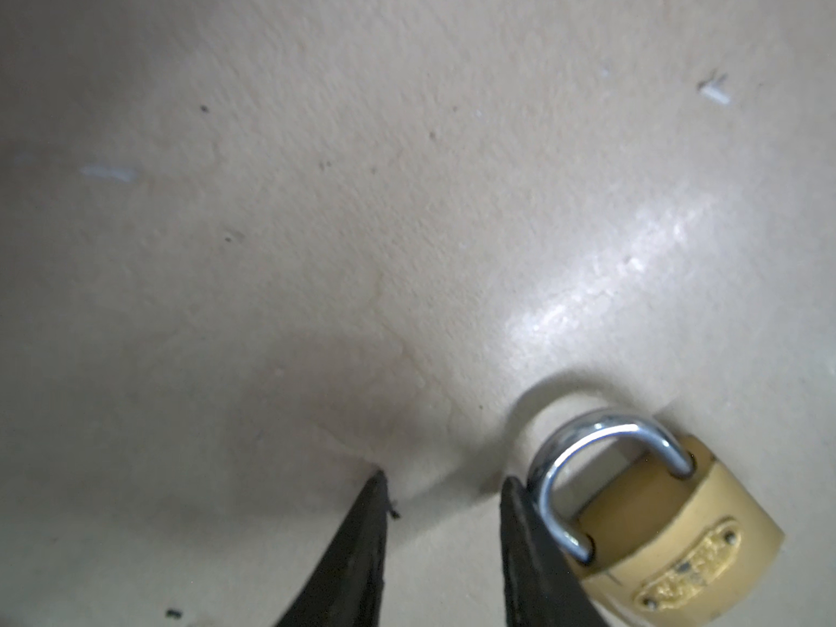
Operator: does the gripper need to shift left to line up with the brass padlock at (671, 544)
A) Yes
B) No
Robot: B)
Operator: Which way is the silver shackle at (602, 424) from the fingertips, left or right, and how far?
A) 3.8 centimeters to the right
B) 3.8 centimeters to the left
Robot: A)
